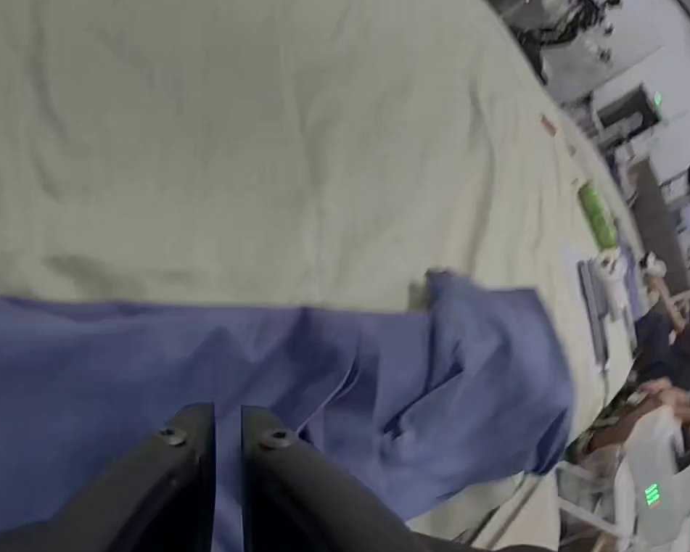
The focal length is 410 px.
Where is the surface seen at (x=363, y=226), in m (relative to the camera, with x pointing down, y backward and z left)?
(-0.033, -0.281, -0.013)

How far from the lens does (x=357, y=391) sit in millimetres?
196

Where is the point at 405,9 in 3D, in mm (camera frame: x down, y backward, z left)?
(-369, -507, -108)

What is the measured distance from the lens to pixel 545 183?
65.0 centimetres

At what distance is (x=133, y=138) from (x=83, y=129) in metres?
0.026

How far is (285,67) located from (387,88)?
130 mm

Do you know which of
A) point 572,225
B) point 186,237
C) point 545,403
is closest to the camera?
point 186,237

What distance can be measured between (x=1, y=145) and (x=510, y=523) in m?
0.606

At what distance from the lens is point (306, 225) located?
0.800 feet

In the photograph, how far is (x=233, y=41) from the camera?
0.806 feet

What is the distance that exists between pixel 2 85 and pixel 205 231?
5.05 inches

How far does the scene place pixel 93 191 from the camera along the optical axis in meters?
0.158

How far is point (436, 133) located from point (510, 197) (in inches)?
6.05

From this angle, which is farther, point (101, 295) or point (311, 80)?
point (311, 80)

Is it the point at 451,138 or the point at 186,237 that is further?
the point at 451,138

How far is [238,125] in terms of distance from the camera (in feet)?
0.747

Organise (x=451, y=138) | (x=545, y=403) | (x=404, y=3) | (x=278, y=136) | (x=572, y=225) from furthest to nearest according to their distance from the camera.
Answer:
1. (x=572, y=225)
2. (x=404, y=3)
3. (x=451, y=138)
4. (x=545, y=403)
5. (x=278, y=136)

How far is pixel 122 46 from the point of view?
183mm

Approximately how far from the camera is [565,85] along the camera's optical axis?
436.1cm

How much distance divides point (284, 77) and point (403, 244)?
5.89 inches

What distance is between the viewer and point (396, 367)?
0.739ft

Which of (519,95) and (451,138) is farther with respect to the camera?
(519,95)

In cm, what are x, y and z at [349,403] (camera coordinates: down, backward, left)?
(6.1, -19.5, -0.4)
